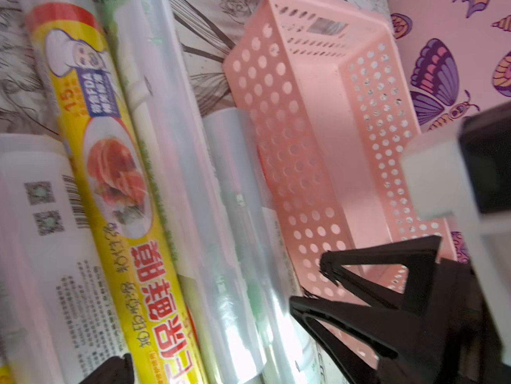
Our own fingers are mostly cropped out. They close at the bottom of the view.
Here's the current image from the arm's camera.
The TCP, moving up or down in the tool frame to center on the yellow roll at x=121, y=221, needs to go 0.9 inches up.
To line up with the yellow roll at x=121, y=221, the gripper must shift left.
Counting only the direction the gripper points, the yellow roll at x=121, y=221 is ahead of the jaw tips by 2.8 inches.
